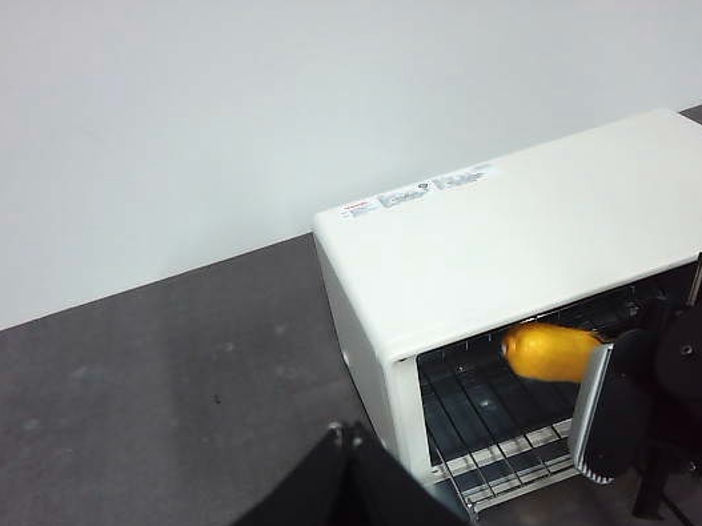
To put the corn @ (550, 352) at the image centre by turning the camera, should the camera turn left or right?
right
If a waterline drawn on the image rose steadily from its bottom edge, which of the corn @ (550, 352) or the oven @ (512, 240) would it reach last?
the oven
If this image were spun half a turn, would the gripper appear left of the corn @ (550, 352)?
no
